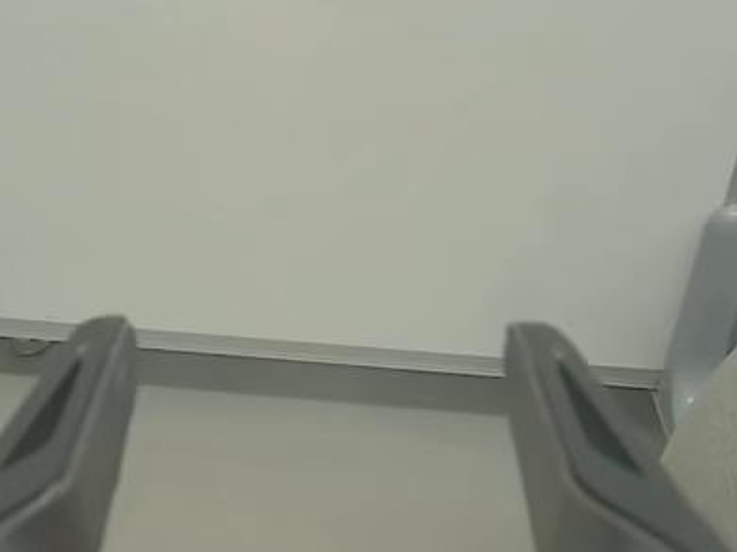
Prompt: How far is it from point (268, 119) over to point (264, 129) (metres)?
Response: 0.009 metres

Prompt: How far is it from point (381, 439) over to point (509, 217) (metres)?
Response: 0.224 metres

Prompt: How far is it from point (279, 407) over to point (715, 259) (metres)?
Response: 0.378 metres

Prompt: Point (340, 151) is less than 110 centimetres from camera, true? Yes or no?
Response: yes

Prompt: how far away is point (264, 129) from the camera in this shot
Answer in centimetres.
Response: 68.2 centimetres

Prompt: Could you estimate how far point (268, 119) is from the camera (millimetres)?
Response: 677 millimetres

